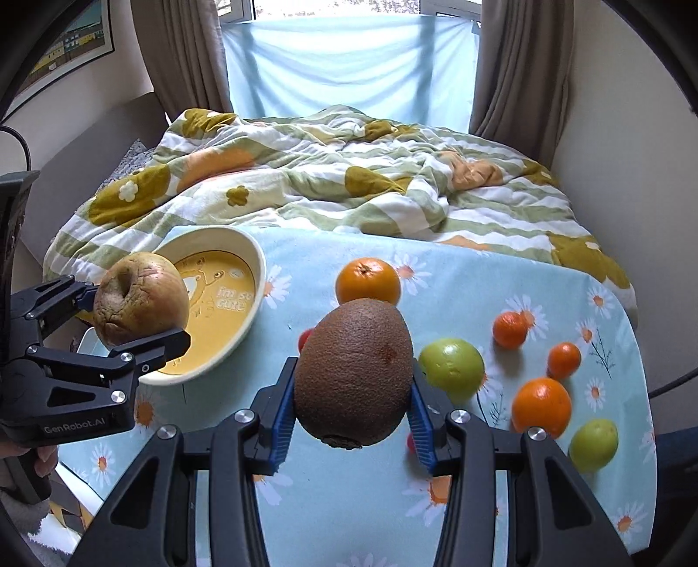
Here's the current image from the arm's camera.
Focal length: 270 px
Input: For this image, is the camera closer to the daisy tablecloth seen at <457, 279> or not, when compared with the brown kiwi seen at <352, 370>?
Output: no
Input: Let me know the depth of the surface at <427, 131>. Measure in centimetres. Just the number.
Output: 89.2
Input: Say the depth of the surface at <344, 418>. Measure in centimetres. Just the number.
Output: 8.7
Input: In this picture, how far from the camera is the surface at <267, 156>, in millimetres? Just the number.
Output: 772
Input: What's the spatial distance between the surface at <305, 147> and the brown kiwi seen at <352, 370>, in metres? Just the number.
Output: 0.882
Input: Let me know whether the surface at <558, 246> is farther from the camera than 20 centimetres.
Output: yes
